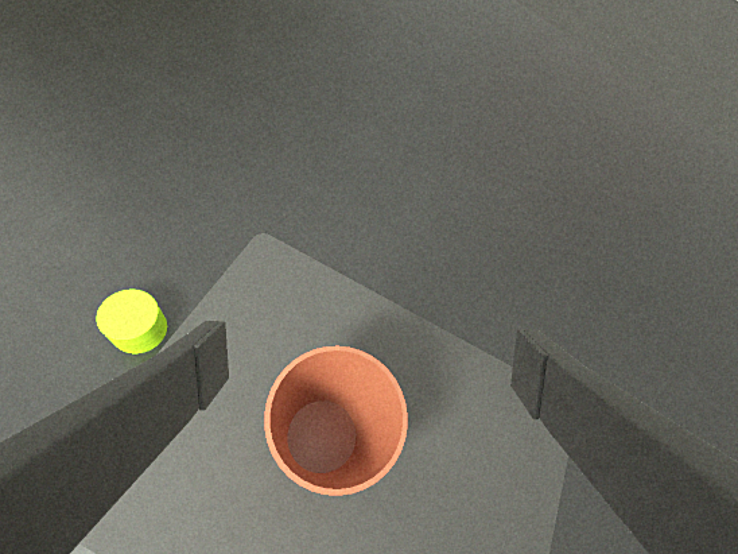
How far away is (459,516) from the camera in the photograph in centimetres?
30.6

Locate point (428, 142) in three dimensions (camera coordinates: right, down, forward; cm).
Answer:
(7.4, -16.6, 50.5)

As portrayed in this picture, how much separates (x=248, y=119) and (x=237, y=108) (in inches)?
0.77

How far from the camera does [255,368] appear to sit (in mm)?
328

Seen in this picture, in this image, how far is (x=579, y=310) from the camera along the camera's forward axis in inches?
16.88

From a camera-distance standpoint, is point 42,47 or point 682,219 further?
point 682,219

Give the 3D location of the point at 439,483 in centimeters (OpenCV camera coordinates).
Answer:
(5.5, 16.1, 31.5)

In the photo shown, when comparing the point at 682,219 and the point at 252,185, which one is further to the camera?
the point at 682,219

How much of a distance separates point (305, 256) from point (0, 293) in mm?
239

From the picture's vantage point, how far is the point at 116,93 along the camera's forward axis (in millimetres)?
438

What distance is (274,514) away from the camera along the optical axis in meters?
0.283

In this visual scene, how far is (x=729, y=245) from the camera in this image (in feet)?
1.740

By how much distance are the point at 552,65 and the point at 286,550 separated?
0.731m

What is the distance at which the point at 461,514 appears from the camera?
0.308m

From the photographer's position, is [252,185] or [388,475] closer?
[388,475]

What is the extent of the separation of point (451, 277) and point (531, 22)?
0.554 m

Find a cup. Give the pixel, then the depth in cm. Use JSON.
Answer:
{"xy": [336, 421], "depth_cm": 31.7}

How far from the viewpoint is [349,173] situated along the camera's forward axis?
453mm

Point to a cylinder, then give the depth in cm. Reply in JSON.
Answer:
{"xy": [132, 321], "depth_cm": 29.7}
